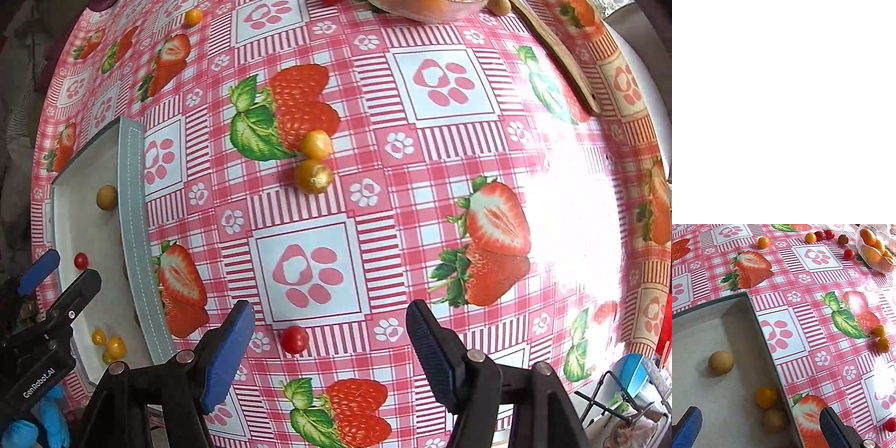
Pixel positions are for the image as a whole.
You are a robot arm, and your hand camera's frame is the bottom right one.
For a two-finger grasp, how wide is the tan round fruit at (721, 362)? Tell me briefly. My estimate is 0.028 m.
